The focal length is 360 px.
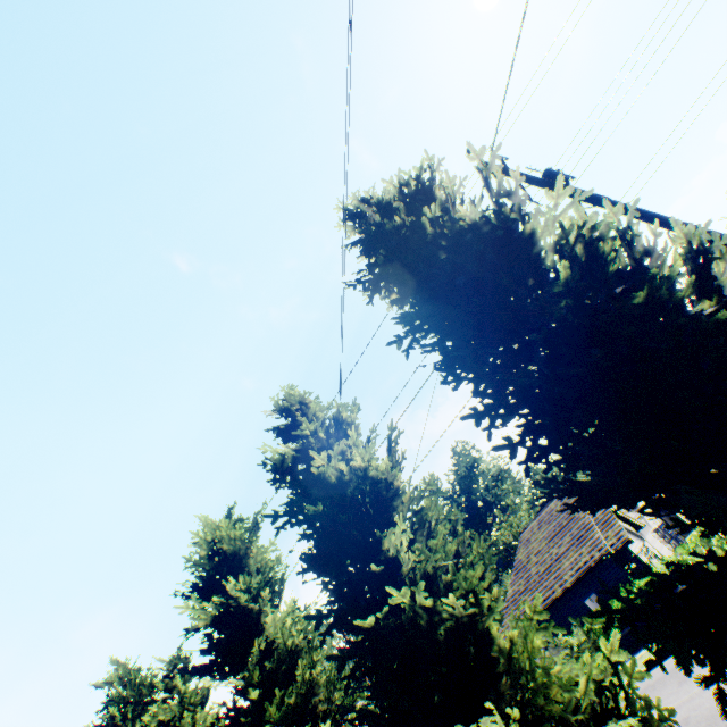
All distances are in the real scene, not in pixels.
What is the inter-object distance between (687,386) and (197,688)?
1656cm

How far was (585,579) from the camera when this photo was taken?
21859mm

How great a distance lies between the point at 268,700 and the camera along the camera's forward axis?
873cm

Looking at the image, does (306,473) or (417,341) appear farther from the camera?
(306,473)

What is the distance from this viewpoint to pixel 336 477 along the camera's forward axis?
7488 mm

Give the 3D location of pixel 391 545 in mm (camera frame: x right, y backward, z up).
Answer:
(533, -6957, -3489)

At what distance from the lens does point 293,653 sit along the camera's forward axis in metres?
9.30

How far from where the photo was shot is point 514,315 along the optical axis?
5457 millimetres

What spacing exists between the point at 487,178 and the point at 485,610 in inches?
280

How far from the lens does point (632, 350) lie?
13.9ft

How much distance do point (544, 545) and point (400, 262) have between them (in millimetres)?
27706

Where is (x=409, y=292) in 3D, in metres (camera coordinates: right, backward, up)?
(0.77, -6.11, 1.19)

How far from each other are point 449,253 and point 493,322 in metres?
1.41

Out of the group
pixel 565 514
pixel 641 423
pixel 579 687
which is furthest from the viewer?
pixel 565 514

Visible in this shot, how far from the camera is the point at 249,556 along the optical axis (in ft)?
37.4

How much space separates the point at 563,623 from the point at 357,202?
88.6 ft

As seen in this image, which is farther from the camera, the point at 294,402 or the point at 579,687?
the point at 294,402

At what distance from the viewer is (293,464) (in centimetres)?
862

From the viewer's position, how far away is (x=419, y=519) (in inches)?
309

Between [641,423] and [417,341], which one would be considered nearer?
[641,423]

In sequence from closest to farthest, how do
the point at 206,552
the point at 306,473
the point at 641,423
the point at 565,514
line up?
the point at 641,423
the point at 306,473
the point at 206,552
the point at 565,514

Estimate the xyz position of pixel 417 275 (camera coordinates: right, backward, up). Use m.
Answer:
(0.92, -6.20, 1.50)

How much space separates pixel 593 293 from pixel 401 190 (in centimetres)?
417
